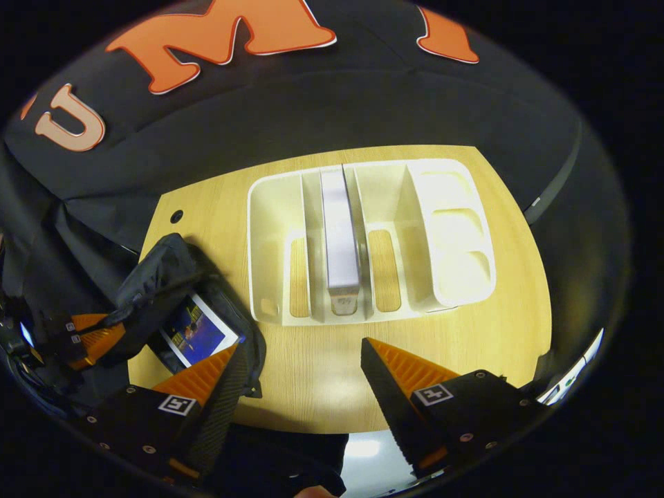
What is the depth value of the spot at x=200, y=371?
3.4 inches.
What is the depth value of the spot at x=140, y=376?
14.2 inches.
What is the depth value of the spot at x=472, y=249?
10.8 inches.
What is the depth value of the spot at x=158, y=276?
15.2 inches.
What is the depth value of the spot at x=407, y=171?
12.3 inches.
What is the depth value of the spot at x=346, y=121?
17.0 inches.
